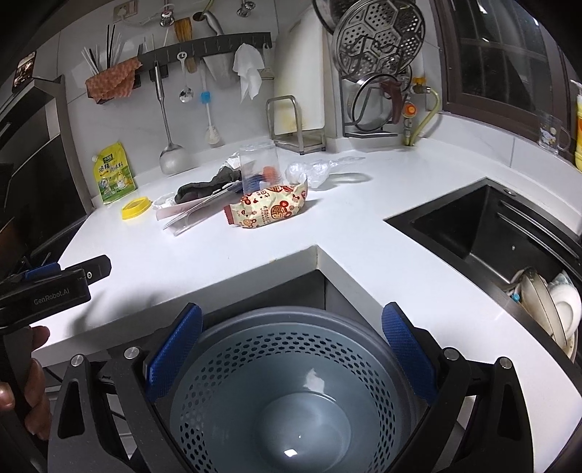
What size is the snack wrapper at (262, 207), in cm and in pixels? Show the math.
Real span: about 10.8 cm
Endpoints: (227, 218), (307, 194)
Span in pixels = sqrt((307 - 227)^2 + (218 - 194)^2) = 84 px
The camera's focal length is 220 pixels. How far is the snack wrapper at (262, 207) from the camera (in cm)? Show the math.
Distance = focal length * real span / span in pixels = 220 * 10.8 / 84 = 28.3 cm
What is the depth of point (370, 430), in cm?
21.3
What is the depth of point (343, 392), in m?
0.285
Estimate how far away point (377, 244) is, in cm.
22.8
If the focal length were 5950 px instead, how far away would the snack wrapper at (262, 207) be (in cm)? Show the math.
Distance = focal length * real span / span in pixels = 5950 * 10.8 / 84 = 765.0 cm
